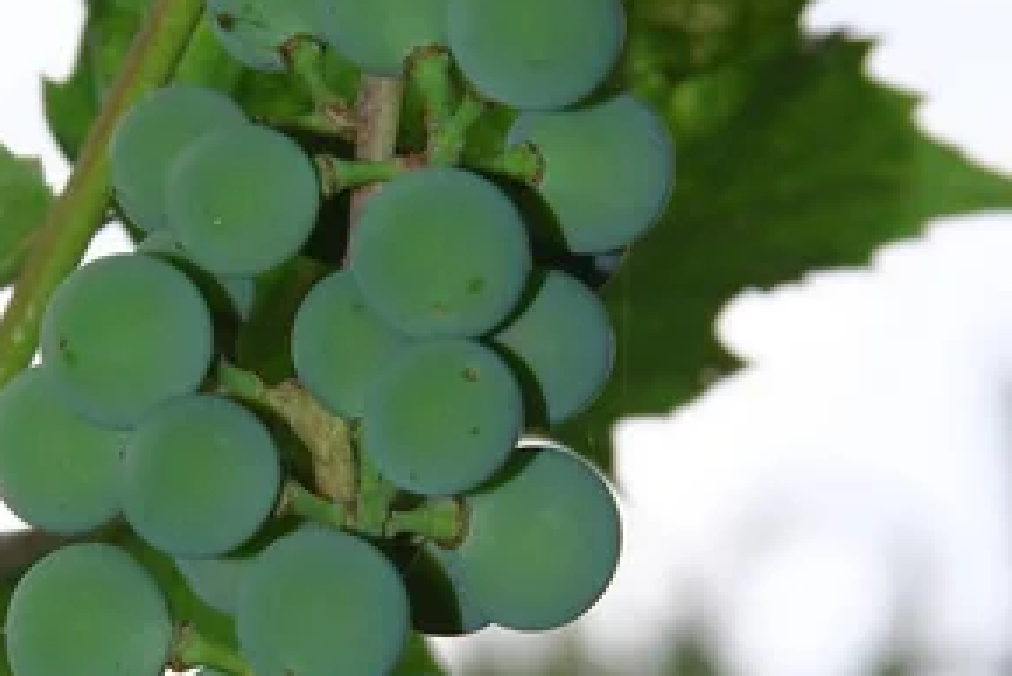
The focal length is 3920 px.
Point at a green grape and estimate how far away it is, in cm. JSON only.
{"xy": [439, 253], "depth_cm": 29.8}
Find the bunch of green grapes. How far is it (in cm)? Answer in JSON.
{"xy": [330, 534], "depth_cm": 30.4}
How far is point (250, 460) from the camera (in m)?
0.304
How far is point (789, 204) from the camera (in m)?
0.469
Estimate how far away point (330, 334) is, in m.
0.313
